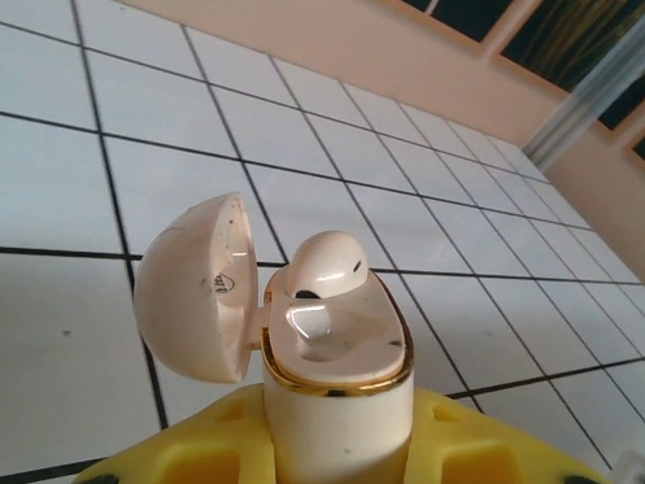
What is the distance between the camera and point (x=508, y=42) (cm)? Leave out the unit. 67.5
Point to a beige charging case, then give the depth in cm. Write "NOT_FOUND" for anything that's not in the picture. (x=339, y=426), 6.6 cm
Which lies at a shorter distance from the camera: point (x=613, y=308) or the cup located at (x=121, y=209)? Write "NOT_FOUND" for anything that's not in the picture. NOT_FOUND
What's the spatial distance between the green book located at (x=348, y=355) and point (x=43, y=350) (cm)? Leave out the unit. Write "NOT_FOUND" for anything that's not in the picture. NOT_FOUND
